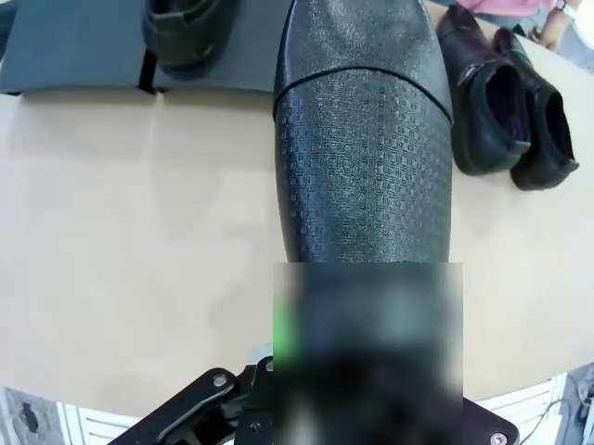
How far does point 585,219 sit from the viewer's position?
0.429 meters

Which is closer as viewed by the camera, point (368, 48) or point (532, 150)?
point (368, 48)

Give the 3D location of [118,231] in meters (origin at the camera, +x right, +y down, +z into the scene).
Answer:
(-0.197, 0.004, 0.336)

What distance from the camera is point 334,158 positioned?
10.9cm

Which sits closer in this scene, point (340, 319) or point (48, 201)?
point (340, 319)

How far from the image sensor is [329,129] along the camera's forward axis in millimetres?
111

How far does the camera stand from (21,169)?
32.0cm

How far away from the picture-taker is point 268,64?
301mm

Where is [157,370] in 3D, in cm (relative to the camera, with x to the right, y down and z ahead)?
(-15.5, 15.8, 32.9)

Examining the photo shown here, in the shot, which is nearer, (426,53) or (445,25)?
(426,53)

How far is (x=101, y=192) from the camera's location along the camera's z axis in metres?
0.336

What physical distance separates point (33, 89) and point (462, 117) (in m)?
0.501

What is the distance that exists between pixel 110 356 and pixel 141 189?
0.631 feet

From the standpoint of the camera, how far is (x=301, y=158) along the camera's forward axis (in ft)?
0.376

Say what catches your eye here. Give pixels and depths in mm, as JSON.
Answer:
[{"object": "stand", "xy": [83, 54], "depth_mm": 273}]

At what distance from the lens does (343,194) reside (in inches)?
4.19

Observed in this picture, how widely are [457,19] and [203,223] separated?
44.0 cm

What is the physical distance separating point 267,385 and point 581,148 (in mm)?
651
